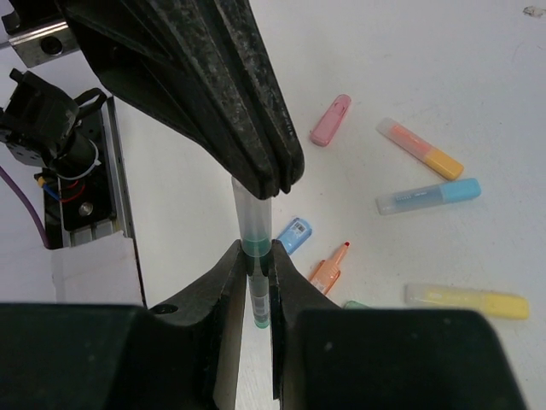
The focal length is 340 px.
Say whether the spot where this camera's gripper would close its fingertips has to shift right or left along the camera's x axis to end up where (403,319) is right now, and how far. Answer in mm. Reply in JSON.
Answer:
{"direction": "right", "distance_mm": 19}

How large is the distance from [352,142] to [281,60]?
0.593 ft

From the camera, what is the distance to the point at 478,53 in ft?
1.572

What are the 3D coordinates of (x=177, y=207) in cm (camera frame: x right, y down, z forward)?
(-12.8, -0.3, 44.2)

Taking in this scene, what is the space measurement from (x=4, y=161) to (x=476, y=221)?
2.187 feet

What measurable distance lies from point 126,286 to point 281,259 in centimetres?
35.5

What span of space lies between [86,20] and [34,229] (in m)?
0.465

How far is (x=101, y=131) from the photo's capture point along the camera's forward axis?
497 millimetres

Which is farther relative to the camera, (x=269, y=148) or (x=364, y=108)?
(x=364, y=108)

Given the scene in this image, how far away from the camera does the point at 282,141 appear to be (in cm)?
7.8

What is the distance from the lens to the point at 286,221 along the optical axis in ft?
1.376

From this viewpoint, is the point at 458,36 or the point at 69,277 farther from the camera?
the point at 458,36

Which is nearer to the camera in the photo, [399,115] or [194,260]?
[194,260]

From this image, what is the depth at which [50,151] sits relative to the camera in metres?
0.374

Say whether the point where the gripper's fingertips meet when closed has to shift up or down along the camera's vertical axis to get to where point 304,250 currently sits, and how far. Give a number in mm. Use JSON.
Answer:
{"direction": "down", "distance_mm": 32}

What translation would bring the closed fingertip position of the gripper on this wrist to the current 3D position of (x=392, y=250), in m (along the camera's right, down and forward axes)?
(0.146, 0.031, 0.243)

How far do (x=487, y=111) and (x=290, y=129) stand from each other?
0.475 metres

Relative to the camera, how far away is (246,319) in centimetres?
38.2

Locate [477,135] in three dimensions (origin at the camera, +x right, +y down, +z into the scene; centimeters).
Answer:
(26.7, -9.7, 43.3)

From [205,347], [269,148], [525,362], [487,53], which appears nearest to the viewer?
[205,347]

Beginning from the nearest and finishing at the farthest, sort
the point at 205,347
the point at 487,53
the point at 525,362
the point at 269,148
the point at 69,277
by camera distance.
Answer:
the point at 205,347 < the point at 269,148 < the point at 525,362 < the point at 69,277 < the point at 487,53

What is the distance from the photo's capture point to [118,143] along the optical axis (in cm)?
49.3

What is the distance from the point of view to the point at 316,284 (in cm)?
37.5

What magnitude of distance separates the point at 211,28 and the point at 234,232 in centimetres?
35.8

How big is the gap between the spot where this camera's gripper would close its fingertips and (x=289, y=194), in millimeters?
286

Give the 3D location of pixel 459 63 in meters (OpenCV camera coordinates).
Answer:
(0.268, -0.211, 0.476)

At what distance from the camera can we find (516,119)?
0.435 metres
